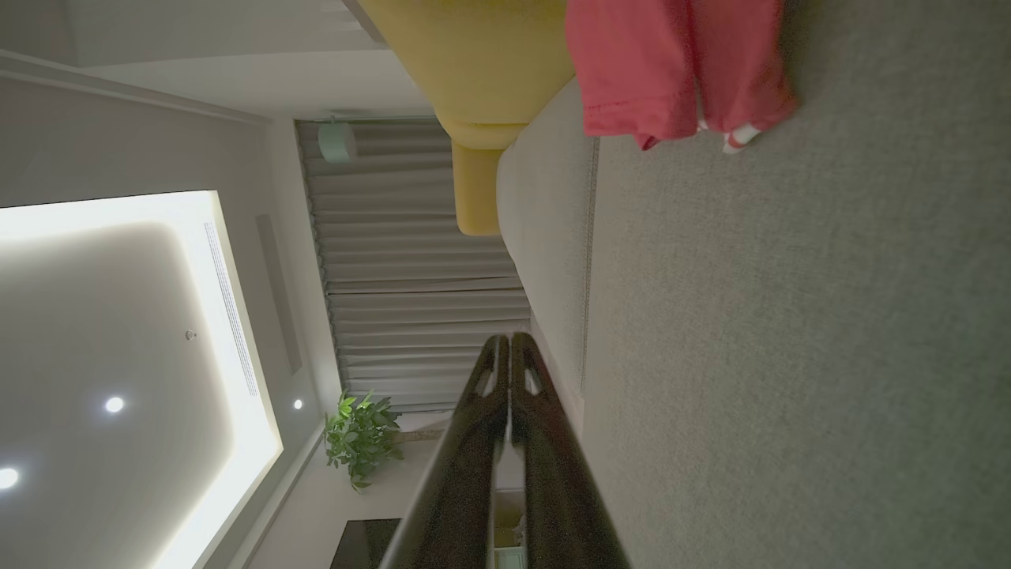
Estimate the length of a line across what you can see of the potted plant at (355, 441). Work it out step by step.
Actual span ≈ 58.4 cm
Endpoints: (325, 444), (393, 438)
Span in the image = √((393 - 325)² + (444 - 438)²) = 68 px
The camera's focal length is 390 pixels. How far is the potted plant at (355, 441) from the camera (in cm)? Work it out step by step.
Depth = focal length × actual span / span in the image = 390 × 58.4 / 68 = 334.9 cm
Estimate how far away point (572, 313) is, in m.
0.639
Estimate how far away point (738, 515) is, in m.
0.169
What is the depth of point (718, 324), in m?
0.178
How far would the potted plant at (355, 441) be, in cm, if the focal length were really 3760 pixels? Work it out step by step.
Depth = focal length × actual span / span in the image = 3760 × 58.4 / 68 = 3229.2 cm
